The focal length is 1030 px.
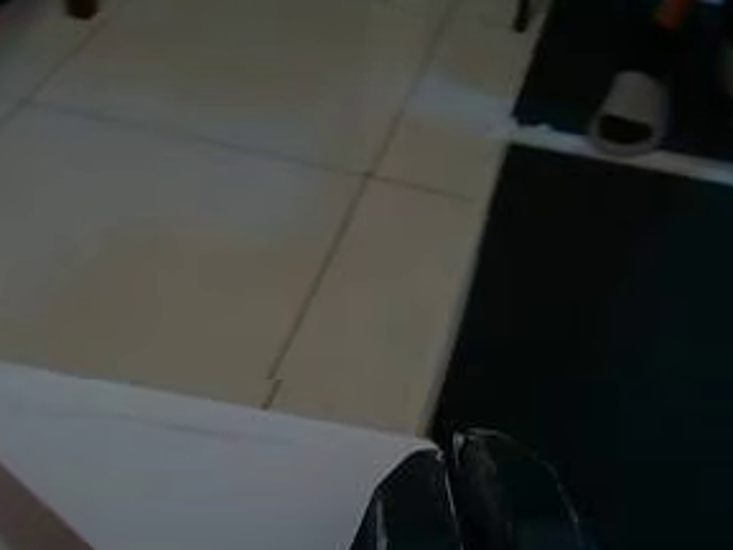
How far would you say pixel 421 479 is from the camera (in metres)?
0.09

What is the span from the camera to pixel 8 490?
0.470 ft

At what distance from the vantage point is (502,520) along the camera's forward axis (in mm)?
83

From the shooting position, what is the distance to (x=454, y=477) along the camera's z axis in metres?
0.10

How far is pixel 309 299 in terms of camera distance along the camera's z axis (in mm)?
1274

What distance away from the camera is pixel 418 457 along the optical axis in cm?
9.4

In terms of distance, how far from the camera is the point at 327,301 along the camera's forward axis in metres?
1.27

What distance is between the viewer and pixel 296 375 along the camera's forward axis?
117.7cm
